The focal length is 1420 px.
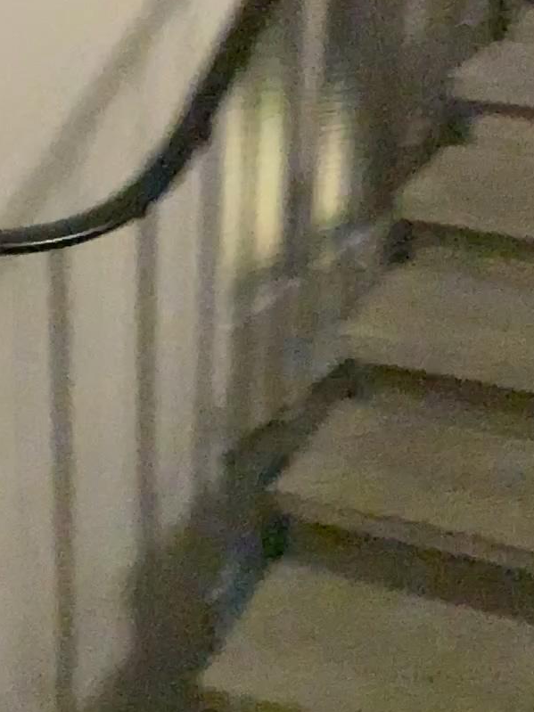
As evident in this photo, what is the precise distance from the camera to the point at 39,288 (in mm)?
2222

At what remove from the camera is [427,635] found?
2.18 meters

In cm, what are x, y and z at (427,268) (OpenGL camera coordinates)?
(29, 16, -258)

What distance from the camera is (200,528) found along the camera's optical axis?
2837 millimetres

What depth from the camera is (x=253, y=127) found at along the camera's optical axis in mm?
2655

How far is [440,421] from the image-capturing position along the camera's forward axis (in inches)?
96.0

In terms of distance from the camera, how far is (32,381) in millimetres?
2260

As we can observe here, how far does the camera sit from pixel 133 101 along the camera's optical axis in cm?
232

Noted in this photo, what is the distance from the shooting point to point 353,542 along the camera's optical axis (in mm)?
2392

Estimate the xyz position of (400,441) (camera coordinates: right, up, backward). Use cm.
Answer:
(22, -14, -240)

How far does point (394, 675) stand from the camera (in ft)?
6.90

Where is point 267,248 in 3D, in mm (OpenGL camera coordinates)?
(0, 203, -2690)
